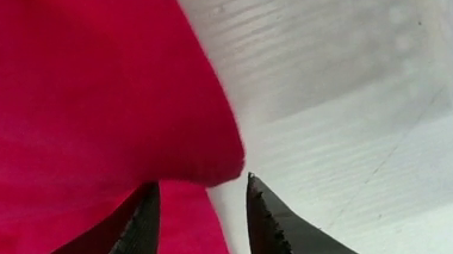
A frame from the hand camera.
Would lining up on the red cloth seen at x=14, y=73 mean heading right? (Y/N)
N.
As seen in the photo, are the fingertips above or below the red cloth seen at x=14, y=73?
Below.
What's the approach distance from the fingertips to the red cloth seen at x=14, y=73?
0.017 meters.
